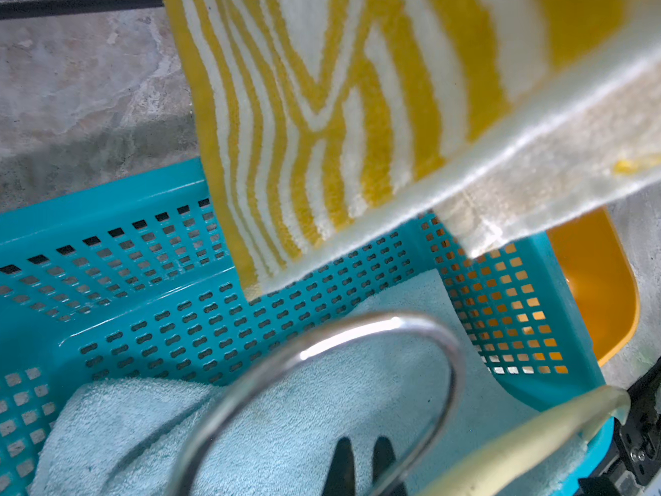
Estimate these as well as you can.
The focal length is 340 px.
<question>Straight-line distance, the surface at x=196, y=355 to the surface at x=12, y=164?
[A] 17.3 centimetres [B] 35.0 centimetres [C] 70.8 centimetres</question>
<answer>[A]</answer>
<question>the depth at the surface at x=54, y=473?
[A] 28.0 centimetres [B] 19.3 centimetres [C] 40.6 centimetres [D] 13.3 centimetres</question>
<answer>[B]</answer>
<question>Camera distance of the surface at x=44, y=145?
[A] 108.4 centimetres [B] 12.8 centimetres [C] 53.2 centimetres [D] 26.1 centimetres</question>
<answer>[D]</answer>
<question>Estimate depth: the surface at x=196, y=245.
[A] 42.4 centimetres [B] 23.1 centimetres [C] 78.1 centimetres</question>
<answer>[B]</answer>
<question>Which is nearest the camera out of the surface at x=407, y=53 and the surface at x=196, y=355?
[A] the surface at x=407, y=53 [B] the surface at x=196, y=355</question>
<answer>[A]</answer>
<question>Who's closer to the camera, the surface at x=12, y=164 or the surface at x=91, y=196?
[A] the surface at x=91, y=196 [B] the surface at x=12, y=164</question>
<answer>[A]</answer>
